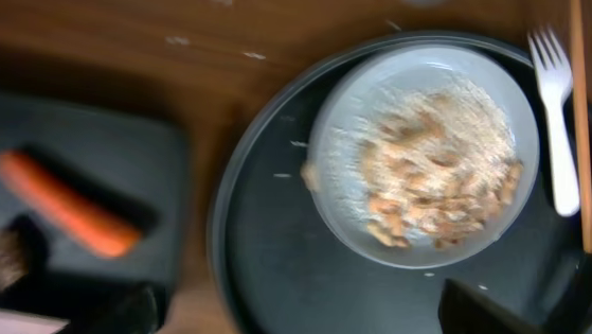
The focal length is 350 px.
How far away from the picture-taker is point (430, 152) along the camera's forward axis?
28.2 cm

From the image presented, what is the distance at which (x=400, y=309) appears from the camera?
33.0 cm

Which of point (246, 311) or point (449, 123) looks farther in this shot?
point (246, 311)

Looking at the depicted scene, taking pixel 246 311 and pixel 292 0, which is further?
pixel 246 311

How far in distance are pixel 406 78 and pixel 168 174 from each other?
22.1 centimetres

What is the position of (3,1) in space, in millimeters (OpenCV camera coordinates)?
(-240, -136, 287)

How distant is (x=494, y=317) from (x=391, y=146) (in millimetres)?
227

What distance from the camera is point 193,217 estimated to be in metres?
0.32

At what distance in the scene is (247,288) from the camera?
0.33 metres

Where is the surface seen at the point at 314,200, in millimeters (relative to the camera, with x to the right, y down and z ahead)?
(16, 31, 311)

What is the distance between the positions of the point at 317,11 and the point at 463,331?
0.878ft

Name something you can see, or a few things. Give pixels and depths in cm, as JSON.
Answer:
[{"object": "round black tray", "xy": [268, 293], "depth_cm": 32.8}]

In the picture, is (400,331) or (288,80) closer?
(288,80)

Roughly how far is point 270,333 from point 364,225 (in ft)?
0.47

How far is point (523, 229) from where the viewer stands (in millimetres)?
314

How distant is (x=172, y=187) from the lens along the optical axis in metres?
0.31

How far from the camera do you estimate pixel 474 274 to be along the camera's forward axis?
12.69 inches

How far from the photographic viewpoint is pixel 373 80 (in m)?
0.28
